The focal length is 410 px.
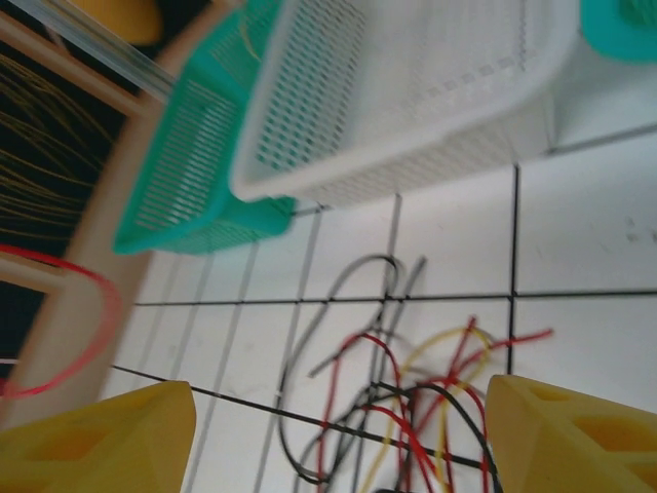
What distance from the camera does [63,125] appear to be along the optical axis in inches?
26.94

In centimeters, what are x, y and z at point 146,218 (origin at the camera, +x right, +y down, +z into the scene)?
(-24.4, -4.4, 54.2)

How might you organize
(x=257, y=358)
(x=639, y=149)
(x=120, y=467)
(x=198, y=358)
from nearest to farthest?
(x=120, y=467), (x=639, y=149), (x=257, y=358), (x=198, y=358)

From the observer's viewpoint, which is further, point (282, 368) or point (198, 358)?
point (198, 358)

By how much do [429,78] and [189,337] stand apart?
0.402m

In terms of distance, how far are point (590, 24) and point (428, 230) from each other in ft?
0.564

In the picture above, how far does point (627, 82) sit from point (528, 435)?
274mm

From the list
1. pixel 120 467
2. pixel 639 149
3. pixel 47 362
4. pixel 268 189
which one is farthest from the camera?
pixel 47 362

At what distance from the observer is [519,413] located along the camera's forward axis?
0.077 meters

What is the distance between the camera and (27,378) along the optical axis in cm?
61.3

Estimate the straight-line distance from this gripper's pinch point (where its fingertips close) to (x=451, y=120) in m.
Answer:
0.159

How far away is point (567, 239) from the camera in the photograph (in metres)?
0.243

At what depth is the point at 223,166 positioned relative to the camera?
0.618m

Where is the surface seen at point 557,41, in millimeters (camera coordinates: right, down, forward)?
(100, -91, 175)

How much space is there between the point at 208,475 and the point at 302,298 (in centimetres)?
19.0

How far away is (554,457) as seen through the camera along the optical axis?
2.58 inches

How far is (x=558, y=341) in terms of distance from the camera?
22.6cm

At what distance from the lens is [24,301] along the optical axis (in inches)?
24.45

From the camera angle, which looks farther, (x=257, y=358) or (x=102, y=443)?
(x=257, y=358)

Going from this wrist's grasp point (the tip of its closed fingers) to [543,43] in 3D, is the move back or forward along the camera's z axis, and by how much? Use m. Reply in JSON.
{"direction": "forward", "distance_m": 0.089}

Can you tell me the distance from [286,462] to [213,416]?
12.1 cm

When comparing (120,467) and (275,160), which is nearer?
(120,467)

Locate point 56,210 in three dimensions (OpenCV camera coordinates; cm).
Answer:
(-44.9, -6.7, 66.5)

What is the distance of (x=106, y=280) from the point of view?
0.705 meters

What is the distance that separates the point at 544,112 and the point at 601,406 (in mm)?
196

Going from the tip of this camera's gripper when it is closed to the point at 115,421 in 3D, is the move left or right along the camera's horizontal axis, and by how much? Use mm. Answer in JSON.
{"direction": "left", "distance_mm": 40}

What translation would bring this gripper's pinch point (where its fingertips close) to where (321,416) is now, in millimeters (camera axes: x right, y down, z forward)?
(-7, 96, 226)
